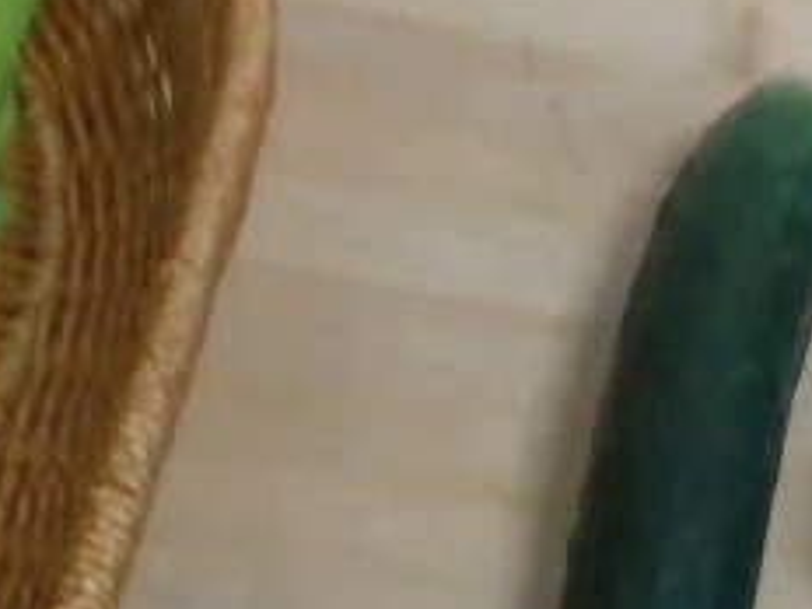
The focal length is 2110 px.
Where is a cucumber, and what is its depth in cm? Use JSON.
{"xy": [670, 533], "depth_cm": 40.3}
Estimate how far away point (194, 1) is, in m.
0.421
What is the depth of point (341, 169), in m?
0.475
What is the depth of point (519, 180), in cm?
47.8
